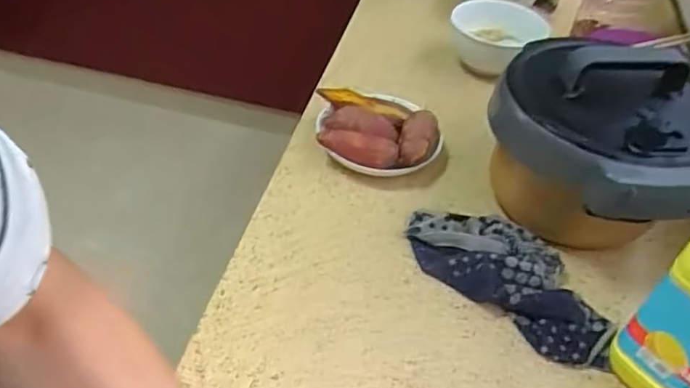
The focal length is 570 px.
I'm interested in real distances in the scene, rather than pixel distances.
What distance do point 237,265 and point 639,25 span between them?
0.873 meters

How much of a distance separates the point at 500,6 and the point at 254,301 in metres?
0.757

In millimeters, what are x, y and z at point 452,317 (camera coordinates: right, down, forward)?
(120, 139, 635)

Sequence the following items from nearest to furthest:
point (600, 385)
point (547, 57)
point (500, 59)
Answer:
point (600, 385)
point (547, 57)
point (500, 59)

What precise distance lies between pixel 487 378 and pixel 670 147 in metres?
0.300

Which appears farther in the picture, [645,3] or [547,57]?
[645,3]

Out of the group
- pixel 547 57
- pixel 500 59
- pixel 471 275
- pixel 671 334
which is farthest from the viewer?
pixel 500 59

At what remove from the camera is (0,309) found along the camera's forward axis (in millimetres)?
259

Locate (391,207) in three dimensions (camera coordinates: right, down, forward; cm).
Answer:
(6.0, 2.0, 75.7)

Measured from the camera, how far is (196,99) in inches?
89.49

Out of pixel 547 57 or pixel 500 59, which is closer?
pixel 547 57

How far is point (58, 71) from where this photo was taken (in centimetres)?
241.0

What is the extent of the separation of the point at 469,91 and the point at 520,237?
412mm

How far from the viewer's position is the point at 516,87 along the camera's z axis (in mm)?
698

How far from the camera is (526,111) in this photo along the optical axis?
0.693 meters

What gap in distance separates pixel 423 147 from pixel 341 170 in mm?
117

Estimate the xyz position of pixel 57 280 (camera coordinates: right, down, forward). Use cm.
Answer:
(-15.1, 4.5, 29.2)

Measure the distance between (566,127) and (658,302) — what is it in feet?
0.691

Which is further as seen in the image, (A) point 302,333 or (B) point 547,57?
(B) point 547,57

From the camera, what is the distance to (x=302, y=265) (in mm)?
659

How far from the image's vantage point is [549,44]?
0.751m

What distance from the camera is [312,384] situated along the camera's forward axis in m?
0.555

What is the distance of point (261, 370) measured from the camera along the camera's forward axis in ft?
1.830
